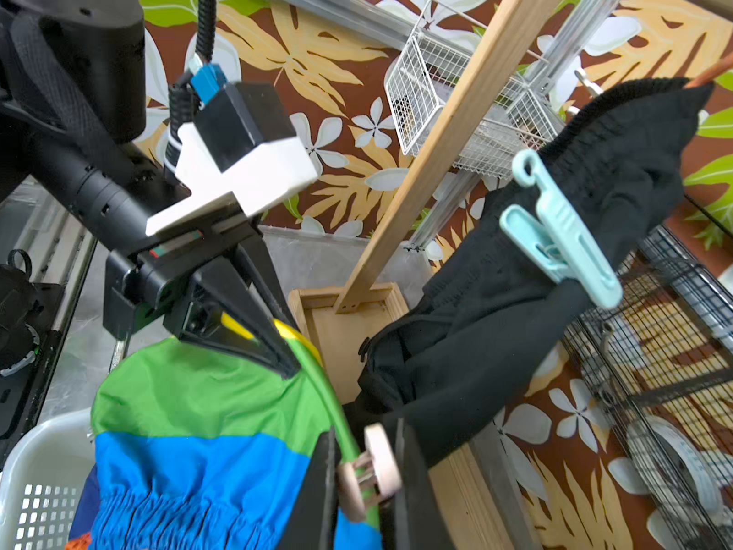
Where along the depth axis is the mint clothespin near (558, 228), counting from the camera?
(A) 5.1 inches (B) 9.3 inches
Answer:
(A) 5.1 inches
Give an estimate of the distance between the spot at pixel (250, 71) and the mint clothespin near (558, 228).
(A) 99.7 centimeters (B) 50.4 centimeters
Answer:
(B) 50.4 centimeters
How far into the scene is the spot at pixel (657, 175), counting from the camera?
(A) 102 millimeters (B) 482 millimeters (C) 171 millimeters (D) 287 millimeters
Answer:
(C) 171 millimeters
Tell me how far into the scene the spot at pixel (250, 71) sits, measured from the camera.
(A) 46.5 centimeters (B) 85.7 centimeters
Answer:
(A) 46.5 centimeters
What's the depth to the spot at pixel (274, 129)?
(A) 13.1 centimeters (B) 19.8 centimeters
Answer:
(A) 13.1 centimeters
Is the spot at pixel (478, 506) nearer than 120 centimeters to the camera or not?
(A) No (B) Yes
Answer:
(B) Yes
